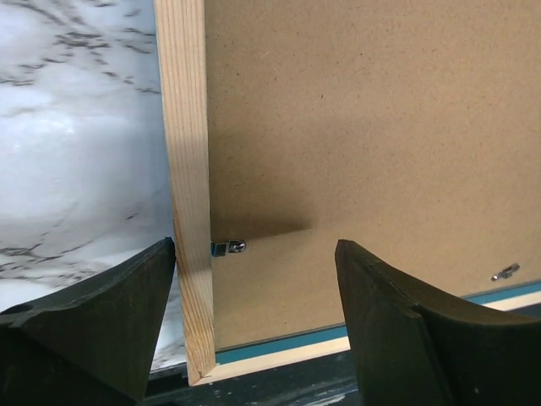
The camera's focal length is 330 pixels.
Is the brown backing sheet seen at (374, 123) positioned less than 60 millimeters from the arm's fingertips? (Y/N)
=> N
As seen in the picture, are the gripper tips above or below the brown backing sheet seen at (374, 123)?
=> below
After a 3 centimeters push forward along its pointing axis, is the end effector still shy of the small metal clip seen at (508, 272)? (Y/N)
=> Y
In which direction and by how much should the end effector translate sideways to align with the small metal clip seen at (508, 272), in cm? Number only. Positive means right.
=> 18.6
